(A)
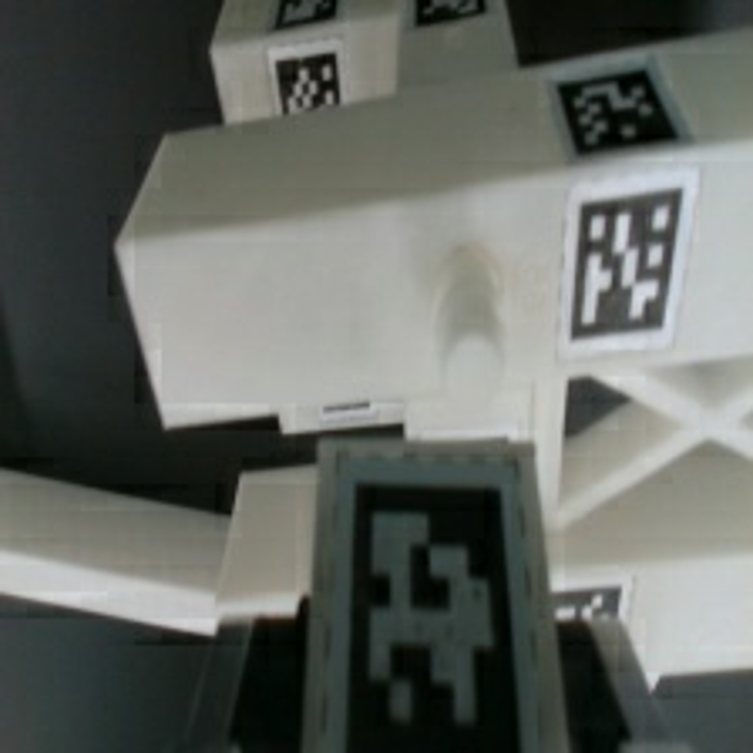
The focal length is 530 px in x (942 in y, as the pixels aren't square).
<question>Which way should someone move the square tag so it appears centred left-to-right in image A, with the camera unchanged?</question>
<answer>Left</answer>
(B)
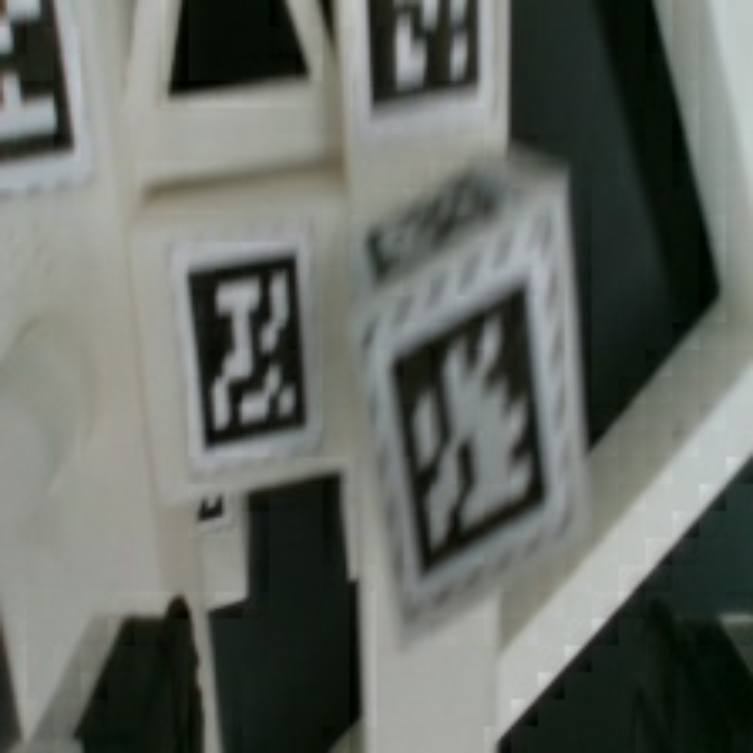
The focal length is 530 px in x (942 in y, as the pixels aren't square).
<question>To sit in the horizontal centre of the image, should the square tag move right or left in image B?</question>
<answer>Right</answer>
